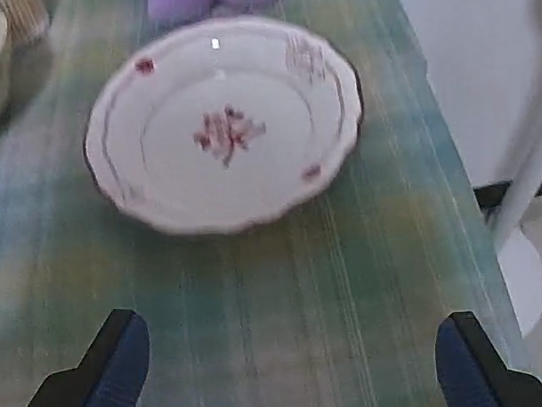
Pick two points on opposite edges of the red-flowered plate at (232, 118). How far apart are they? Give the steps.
Actual size ≈ 17.4 cm
Edge pixels: (91, 168), (358, 83)
Size in pixels = √((358 - 91)² + (168 - 83)²) = 280 px
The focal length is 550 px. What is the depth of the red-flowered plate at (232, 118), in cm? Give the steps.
Distance = focal length × actual size / size in pixels = 550 × 17.4 / 280 = 34.2 cm
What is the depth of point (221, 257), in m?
0.314
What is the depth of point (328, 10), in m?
0.433
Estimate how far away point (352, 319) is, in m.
0.286
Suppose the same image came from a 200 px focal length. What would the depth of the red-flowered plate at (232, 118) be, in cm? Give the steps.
Distance = focal length × actual size / size in pixels = 200 × 17.4 / 280 = 12.4 cm
